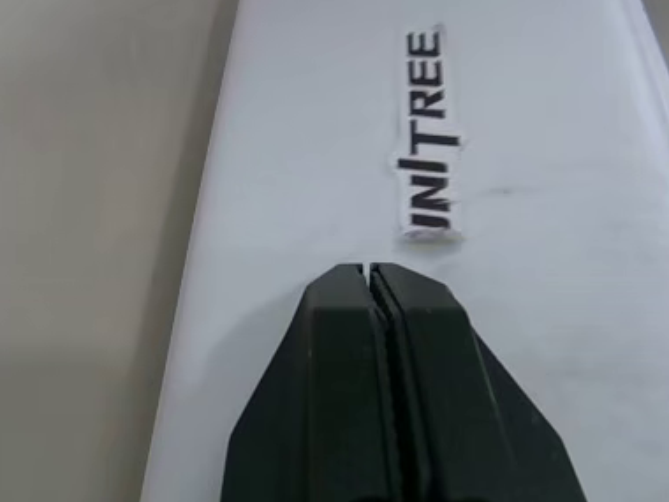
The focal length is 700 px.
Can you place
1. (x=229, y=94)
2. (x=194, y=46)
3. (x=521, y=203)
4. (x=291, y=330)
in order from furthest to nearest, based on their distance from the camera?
(x=194, y=46) > (x=229, y=94) > (x=521, y=203) > (x=291, y=330)

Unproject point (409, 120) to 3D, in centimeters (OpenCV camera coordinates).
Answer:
(1.3, -2.3, 12.2)

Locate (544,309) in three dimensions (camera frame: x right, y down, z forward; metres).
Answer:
(0.029, 0.008, 0.097)

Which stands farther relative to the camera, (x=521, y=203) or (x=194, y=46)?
(x=194, y=46)

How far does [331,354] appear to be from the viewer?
0.07 metres

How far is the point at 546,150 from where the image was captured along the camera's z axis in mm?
113

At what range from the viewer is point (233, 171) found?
125 mm

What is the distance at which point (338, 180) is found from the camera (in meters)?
0.12

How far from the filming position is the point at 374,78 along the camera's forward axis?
12.9cm

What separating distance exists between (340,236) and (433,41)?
47 millimetres

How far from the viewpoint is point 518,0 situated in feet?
0.44

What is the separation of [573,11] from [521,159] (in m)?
0.04

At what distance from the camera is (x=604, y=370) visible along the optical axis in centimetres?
9.1

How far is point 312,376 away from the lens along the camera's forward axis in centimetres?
6.7

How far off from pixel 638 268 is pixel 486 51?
0.168 ft

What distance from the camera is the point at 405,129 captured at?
12.1 cm

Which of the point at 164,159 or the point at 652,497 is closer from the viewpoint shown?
the point at 652,497

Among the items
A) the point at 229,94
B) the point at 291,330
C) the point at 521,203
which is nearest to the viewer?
the point at 291,330

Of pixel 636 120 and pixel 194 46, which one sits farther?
pixel 194 46

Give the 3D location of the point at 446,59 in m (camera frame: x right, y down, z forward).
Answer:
(0.021, -0.036, 0.129)

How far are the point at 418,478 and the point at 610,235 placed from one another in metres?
0.06

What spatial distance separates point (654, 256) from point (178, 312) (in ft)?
0.24
